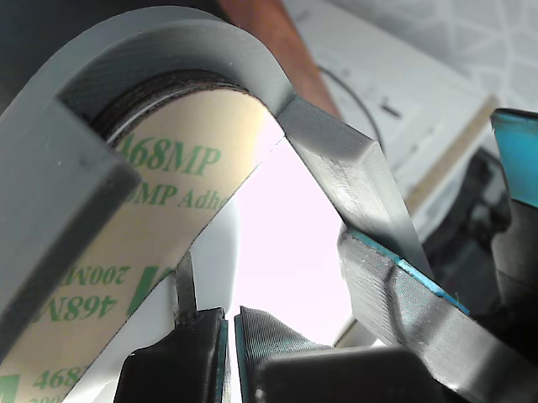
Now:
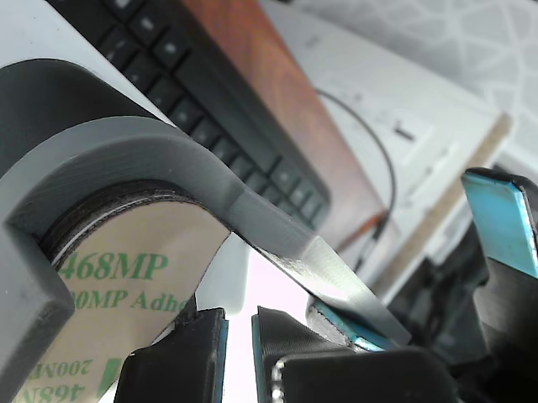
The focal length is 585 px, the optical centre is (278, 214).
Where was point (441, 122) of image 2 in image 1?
[429, 101]
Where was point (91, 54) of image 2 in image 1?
out of view
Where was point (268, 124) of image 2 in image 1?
hidden
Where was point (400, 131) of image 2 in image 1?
[387, 108]
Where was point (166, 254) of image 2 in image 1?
[221, 149]
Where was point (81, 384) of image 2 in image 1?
[113, 296]
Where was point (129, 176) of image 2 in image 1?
[190, 64]
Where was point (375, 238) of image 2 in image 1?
hidden
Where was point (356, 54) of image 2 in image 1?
[346, 30]
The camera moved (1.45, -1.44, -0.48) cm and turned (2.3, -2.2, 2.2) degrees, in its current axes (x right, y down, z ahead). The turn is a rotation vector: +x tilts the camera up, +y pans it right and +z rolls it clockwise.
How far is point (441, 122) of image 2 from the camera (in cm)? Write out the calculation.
Match in image 1: (429, 101)
Lens distortion: too large to triangulate
Depth ≈ 164.0 cm
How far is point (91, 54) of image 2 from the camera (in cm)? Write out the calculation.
Match in image 1: out of view, so can't triangulate
Depth ≈ 14.2 cm
